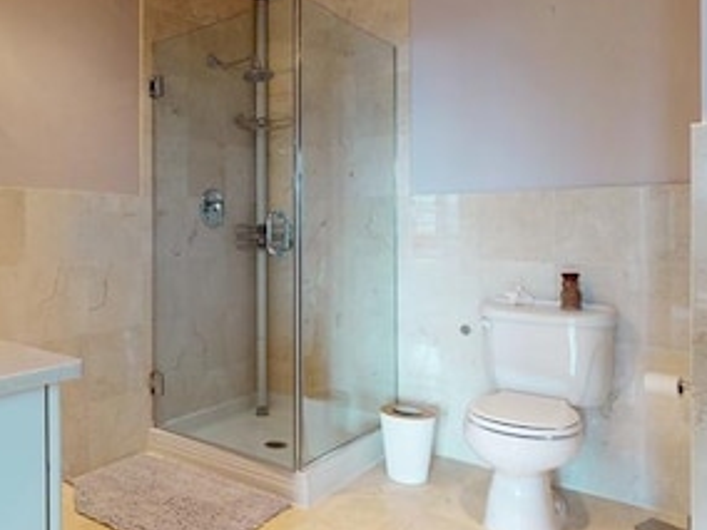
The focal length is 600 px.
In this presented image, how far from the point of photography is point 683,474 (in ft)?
7.85

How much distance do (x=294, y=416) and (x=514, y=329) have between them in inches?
36.4

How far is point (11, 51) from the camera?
1.90 metres

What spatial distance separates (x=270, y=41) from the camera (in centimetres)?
297

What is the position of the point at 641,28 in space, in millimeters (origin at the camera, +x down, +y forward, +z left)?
(-835, 2341, -953)

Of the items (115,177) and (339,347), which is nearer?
(115,177)

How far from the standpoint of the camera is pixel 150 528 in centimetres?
196

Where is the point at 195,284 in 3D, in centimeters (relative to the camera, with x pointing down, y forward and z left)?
(9, 282, 78)

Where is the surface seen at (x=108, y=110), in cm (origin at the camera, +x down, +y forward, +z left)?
(-64, 230, 102)

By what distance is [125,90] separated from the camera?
2.38 meters

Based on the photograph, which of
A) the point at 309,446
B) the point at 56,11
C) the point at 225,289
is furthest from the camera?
the point at 225,289

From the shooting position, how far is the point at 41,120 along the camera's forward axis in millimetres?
2033

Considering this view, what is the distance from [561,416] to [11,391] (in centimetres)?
188

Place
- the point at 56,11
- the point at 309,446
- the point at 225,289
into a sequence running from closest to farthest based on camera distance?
the point at 56,11 → the point at 309,446 → the point at 225,289

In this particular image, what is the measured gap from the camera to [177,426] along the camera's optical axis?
2.64m

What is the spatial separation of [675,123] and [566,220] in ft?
1.51

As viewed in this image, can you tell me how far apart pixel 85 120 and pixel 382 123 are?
1.30m

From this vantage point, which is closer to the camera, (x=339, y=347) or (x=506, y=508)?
(x=506, y=508)

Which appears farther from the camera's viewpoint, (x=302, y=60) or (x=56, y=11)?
(x=302, y=60)

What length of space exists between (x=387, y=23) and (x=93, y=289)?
1.75m

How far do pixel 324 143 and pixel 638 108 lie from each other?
1.15m

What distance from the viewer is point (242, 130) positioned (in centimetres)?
296

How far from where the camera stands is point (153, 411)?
2.60m
